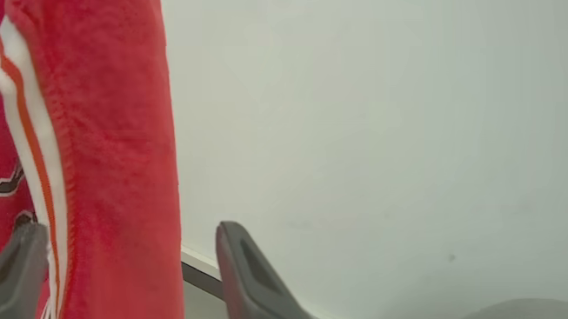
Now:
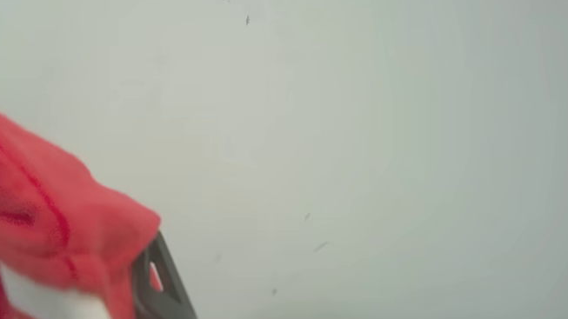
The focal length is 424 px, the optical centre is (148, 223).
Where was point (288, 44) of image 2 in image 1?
out of view
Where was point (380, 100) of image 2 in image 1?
out of view
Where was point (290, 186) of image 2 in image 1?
[473, 133]
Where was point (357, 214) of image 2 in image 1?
[553, 170]
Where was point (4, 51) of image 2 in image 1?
out of view
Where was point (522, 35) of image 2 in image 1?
out of view
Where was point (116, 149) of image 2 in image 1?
[274, 86]
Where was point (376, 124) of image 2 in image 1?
out of view
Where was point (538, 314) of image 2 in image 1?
out of view
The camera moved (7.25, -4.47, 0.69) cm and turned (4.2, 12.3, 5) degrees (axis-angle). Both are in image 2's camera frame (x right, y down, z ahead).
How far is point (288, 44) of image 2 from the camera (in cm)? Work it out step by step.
In image 1: out of view, so can't triangulate
Estimated depth: about 48.4 cm
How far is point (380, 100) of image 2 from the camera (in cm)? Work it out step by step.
In image 1: out of view, so can't triangulate
Estimated depth: about 47.7 cm
